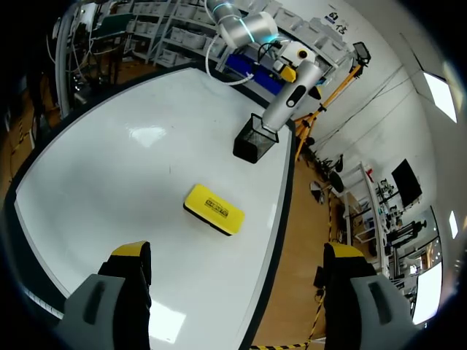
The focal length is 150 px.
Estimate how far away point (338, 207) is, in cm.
213.9
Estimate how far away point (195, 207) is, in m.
0.253
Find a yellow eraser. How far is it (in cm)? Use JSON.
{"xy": [206, 205], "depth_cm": 26.4}
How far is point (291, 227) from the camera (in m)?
1.434
